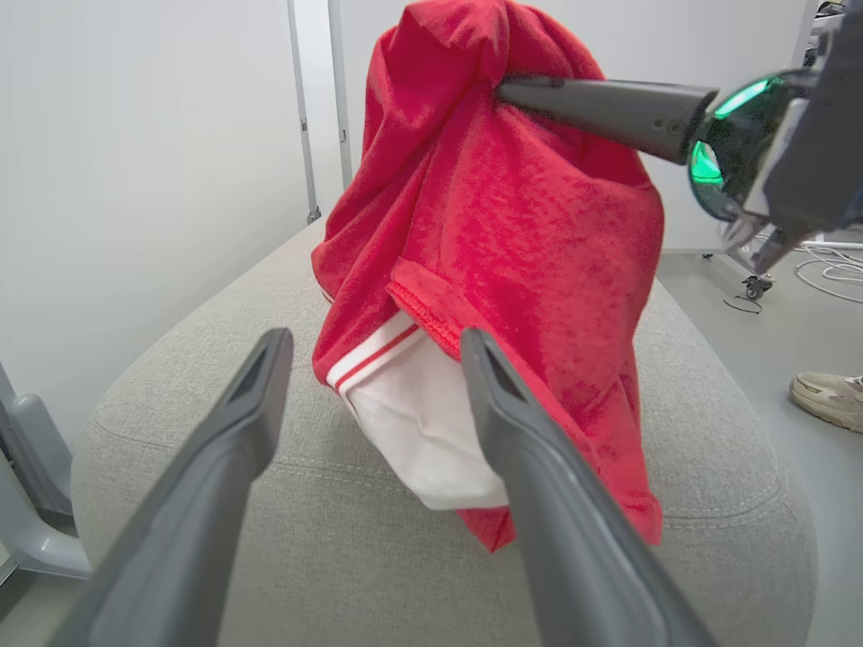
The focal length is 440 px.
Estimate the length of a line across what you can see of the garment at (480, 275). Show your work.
True span: about 15.9 cm
Edge pixels: (314, 275), (653, 277)
Span in the image = sqrt((653 - 314)^2 + (277 - 275)^2) = 339 px
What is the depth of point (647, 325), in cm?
38.3
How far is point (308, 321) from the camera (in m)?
0.397
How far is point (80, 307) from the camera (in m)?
0.610
